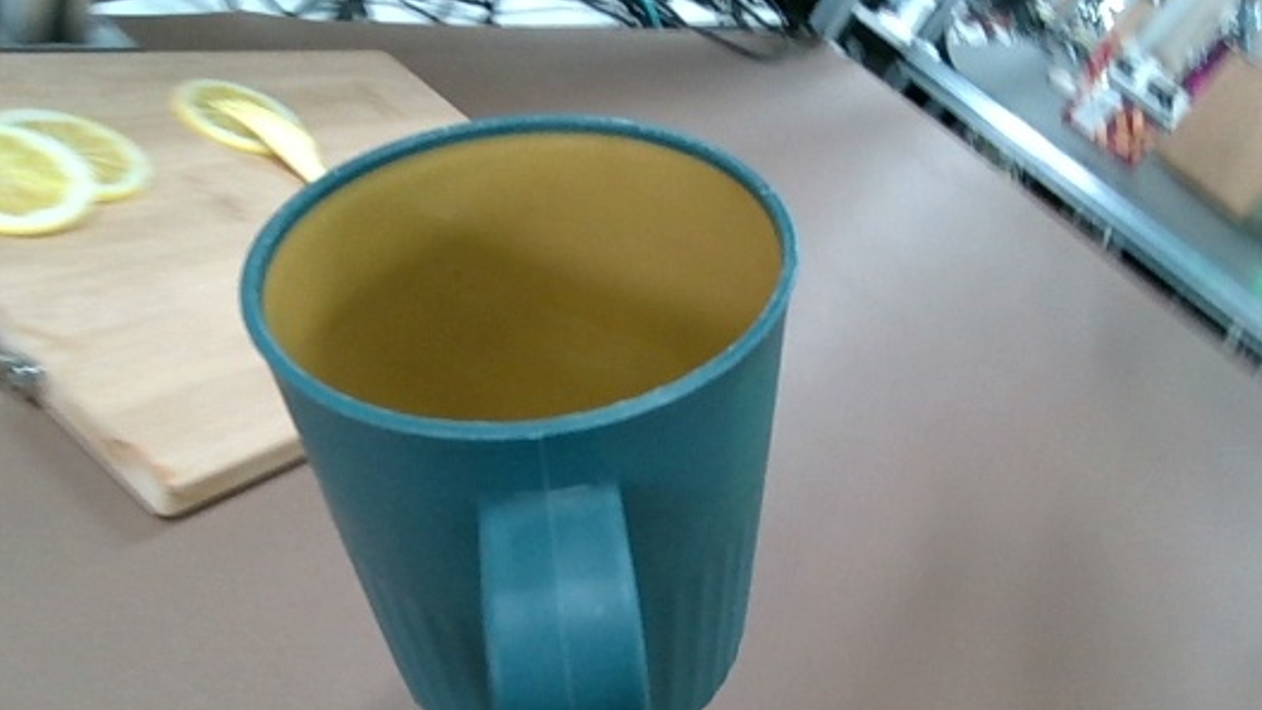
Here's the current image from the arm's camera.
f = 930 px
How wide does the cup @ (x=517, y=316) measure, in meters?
The true width of the cup @ (x=517, y=316) is 0.069 m.
